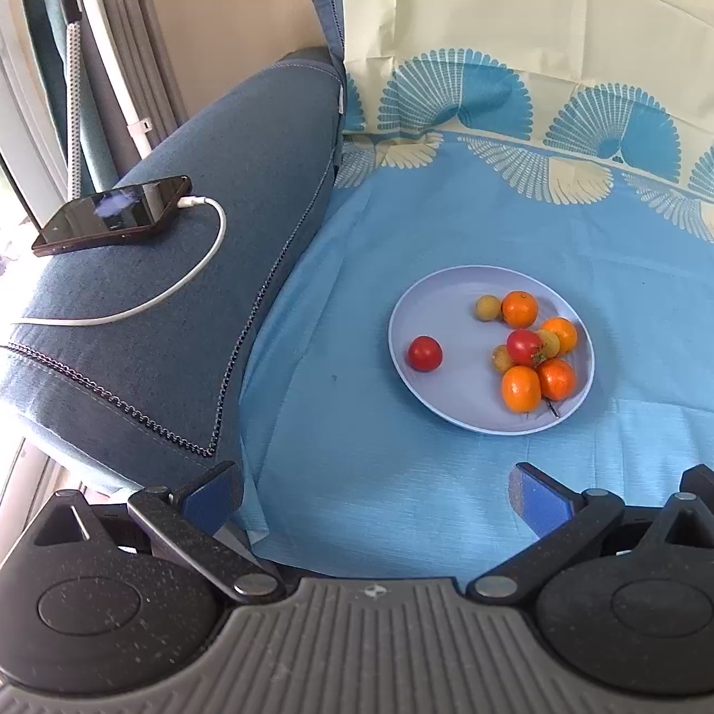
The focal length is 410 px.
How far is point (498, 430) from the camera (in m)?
0.324
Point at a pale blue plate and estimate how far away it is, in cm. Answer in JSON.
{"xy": [445, 308], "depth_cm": 39.5}
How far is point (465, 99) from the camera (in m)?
0.530
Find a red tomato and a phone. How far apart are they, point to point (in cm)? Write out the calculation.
Red tomato: pixel (523, 346), depth ≈ 32.1 cm
Phone: pixel (113, 215), depth ≈ 26.4 cm
Offset across the image ≈ 35.1 cm
Depth offset = 32.1 - 26.4 = 5.7 cm
Distance = √(offset across the image² + depth offset²) = √(35.1² + 5.7²) = 35.6 cm
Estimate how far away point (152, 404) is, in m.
0.235
